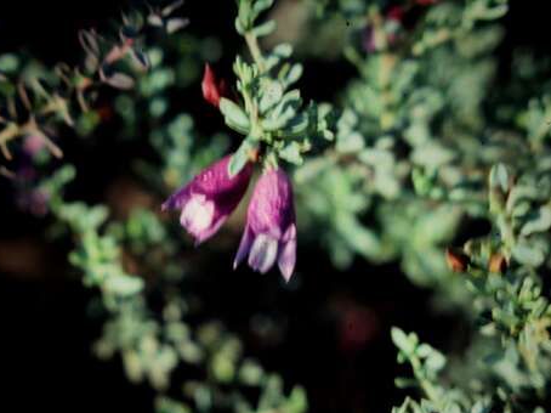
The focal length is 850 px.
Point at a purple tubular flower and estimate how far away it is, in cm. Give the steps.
Position in the image: (271, 226)
Edges: (266, 271), (274, 170)
Apparent size = sqrt((274 - 266)^2 + (271 - 170)^2) = 101 px
Real size ≈ 2.3 cm
Depth = focal length * real size / apparent size = 850 * 2.3 / 101 = 19.4 cm
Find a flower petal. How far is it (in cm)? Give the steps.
Position in the image: (288, 253)
Edges: (285, 281), (291, 225)
Apparent size = sqrt((291 - 285)^2 + (281 - 225)^2) = 56 px
Real size ≈ 1.3 cm
Depth = focal length * real size / apparent size = 850 * 1.3 / 56 = 19.7 cm
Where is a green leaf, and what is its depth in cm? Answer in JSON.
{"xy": [242, 156], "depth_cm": 17.3}
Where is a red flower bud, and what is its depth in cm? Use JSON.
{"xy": [212, 86], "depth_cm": 18.4}
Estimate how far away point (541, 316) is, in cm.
18.9
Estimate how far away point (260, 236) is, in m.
0.19
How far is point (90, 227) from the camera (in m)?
0.24
